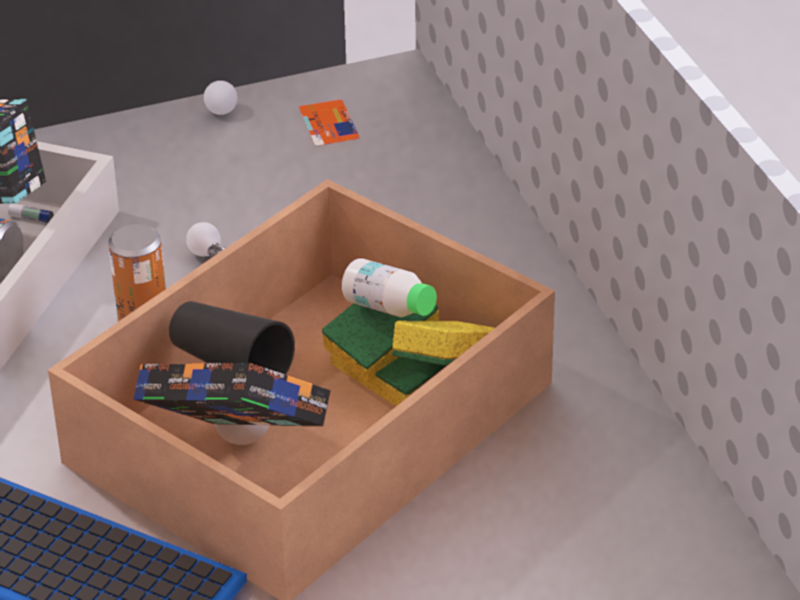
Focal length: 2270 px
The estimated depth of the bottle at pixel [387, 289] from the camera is 7 ft.
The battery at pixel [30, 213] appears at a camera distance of 8 ft.
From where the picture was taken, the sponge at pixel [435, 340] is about 7 ft away.
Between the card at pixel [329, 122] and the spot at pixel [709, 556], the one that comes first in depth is the spot at pixel [709, 556].
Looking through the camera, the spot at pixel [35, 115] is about 10 ft away.
